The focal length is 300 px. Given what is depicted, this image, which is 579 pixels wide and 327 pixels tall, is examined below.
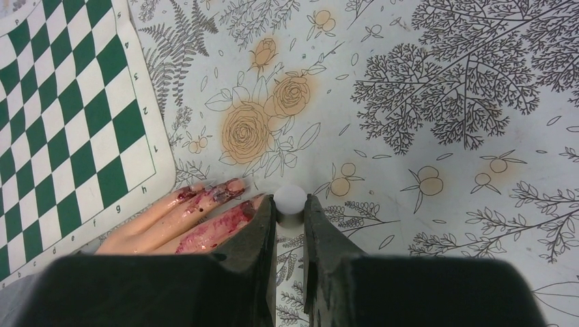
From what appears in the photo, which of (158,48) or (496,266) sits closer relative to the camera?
(496,266)

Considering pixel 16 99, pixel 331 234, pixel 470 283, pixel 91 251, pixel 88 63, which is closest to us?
pixel 470 283

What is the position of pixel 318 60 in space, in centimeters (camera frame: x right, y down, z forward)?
(1.6, -6.6, 18.4)

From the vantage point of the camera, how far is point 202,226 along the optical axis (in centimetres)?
18.0

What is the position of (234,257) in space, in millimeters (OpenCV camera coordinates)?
(-14, 23, 74)

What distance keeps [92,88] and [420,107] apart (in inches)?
12.03

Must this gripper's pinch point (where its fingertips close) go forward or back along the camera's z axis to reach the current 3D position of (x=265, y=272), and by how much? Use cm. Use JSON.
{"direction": "back", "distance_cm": 7.6}

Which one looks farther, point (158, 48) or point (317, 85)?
point (158, 48)

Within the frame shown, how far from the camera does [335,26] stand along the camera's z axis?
18.0cm

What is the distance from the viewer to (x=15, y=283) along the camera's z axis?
0.301 metres

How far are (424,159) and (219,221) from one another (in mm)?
121

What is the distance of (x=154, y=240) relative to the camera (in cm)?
18.9

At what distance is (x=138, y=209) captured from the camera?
246 mm

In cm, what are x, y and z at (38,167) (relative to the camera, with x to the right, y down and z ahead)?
(-28.5, 0.1, 32.8)

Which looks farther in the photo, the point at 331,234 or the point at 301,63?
the point at 301,63

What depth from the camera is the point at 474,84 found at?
0.144 m

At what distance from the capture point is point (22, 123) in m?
0.355

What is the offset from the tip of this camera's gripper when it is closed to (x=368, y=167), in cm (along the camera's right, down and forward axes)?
(4.3, -1.8, 1.4)

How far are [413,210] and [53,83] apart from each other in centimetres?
39.5

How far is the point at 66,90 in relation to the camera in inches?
12.41

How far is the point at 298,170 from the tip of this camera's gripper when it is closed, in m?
0.037

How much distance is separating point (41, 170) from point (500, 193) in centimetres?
42.1

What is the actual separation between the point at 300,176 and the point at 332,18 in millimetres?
100

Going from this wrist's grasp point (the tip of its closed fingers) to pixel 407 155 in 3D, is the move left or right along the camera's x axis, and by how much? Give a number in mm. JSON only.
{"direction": "right", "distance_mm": 62}

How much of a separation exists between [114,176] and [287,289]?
191mm

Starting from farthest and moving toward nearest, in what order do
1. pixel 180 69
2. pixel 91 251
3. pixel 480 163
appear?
pixel 91 251 > pixel 180 69 > pixel 480 163

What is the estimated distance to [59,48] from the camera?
1.089 feet
